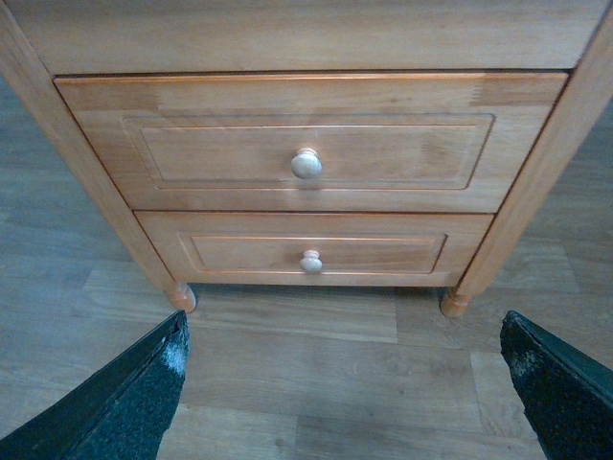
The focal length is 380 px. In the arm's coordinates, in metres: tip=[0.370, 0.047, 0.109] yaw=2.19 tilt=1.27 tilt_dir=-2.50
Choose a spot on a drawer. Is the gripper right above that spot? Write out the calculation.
Drawer: at (311, 144)
Spot straight below the gripper: below the image
Gap right in the image: about -0.011 m
Gap up in the image: about 0.215 m
Image right, in the arm's axes = (cos(yaw), sin(yaw)) = (cos(2.19), sin(2.19)) = (-0.580, 0.814)
Image up, in the arm's axes = (-sin(yaw), cos(yaw)) = (-0.814, -0.580)
Move = gap right * image right + gap up * image up = -0.011 * (-0.580, 0.814) + 0.215 * (-0.814, -0.580) = (-0.169, -0.134) m
Goal = tip + move = (0.370, 0.047) + (-0.169, -0.134) = (0.201, -0.087) m
Distance to move = sqrt((-0.169)^2 + (-0.134)^2) = 0.216 m
Lined up (within 0.02 m)? 0.216 >= 0.02, so no
